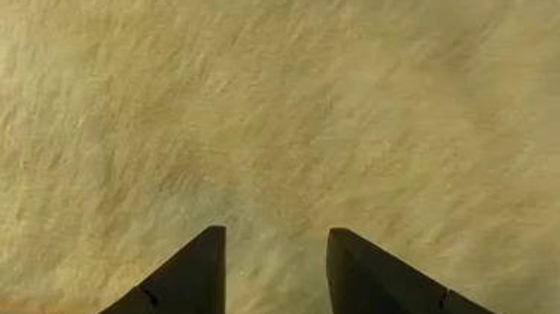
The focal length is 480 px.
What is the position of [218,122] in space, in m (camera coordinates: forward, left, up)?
(0.136, 0.018, 0.010)

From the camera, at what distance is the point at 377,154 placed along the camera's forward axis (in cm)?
13.4

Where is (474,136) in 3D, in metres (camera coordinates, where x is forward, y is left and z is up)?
(0.135, -0.052, 0.006)

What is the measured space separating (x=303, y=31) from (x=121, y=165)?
6.5cm

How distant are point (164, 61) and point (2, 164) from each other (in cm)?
5.5

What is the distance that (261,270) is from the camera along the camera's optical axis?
0.411ft

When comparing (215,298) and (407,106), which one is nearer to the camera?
(215,298)

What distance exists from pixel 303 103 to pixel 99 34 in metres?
0.065

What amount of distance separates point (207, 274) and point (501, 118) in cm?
9.7

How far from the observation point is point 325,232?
128 mm

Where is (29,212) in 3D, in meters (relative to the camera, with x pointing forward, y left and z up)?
(0.129, 0.070, -0.015)

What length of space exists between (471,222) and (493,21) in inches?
2.32

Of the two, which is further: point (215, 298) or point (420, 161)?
point (420, 161)

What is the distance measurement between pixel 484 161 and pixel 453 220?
19 mm

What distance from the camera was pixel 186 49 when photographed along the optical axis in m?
0.142

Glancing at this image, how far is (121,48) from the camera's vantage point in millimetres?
142

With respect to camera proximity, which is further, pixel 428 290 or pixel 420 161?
pixel 420 161

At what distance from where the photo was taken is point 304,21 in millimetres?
144

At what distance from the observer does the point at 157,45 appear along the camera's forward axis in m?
0.142

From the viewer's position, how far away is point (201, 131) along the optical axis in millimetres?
135

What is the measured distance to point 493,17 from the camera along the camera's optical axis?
0.472ft
